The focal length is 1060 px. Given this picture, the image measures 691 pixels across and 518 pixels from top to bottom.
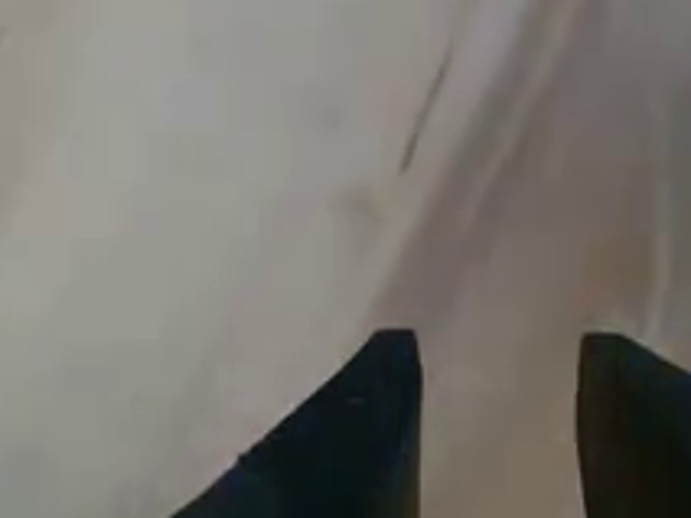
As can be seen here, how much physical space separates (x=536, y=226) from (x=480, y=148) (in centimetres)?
1.6

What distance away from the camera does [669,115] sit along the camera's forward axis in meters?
0.18

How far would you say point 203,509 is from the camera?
69mm

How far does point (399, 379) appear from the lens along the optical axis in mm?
92

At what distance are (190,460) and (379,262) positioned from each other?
41mm

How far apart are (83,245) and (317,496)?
0.309ft

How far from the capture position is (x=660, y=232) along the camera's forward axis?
0.575 ft

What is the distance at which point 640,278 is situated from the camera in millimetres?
172

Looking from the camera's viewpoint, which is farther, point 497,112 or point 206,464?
point 497,112

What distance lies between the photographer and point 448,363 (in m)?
0.16

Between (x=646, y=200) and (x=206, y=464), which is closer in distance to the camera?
(x=206, y=464)

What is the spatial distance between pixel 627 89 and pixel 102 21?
90 mm

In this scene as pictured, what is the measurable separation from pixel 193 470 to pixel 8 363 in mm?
30

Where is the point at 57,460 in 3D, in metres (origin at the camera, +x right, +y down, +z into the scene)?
(-0.039, 0.027, 0.145)

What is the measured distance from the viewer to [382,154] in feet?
0.56

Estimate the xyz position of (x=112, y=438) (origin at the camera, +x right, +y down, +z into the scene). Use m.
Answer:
(-0.032, 0.025, 0.148)

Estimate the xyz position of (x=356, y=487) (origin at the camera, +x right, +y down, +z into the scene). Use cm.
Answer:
(0.1, 1.5, 7.1)

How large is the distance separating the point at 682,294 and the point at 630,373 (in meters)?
0.09

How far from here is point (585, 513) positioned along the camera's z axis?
0.09m

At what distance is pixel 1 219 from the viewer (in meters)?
0.15
